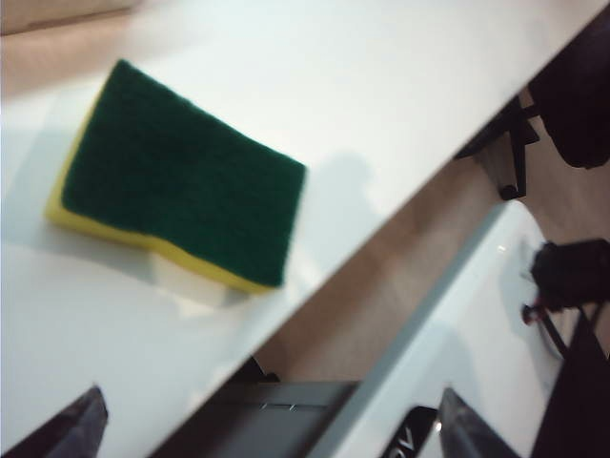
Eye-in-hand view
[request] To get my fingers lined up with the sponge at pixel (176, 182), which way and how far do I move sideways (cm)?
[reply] Left 5.0 cm
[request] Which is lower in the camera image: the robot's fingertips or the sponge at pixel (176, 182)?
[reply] The robot's fingertips
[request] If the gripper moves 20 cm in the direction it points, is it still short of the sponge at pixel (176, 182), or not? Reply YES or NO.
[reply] NO
